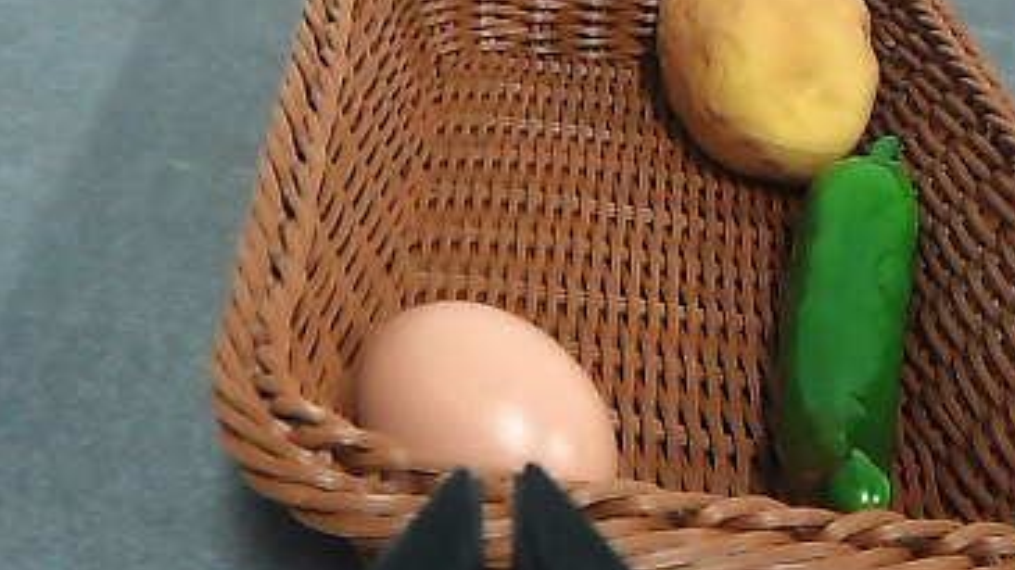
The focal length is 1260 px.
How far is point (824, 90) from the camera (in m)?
0.363
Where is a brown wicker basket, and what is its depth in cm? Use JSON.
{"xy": [474, 143], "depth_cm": 38.9}
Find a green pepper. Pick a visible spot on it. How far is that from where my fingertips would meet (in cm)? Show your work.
Where the fingertips would meet: at (509, 504), depth ≈ 12.3 cm
Green pepper: at (841, 360), depth ≈ 28.8 cm
Ahead = object depth - fingertip depth = 28.8 - 12.3 = 16.5 cm
Right of the fingertips ≈ 7.7 cm
Down from the fingertips ≈ 0.7 cm
Straight-line distance = √(ahead² + right² + down²) = √(16.5² + 7.7² + 0.7²) = 18.2 cm
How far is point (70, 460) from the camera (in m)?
0.268
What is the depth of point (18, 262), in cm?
31.7
